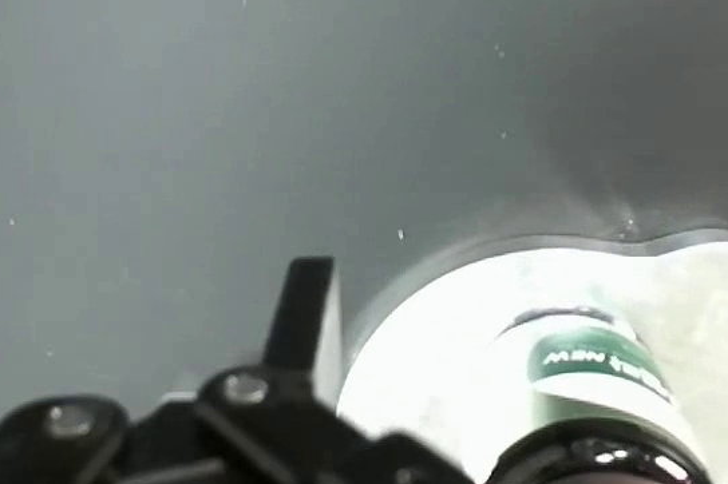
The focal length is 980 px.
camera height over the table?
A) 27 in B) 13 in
B
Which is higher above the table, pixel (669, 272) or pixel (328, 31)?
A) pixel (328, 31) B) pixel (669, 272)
B
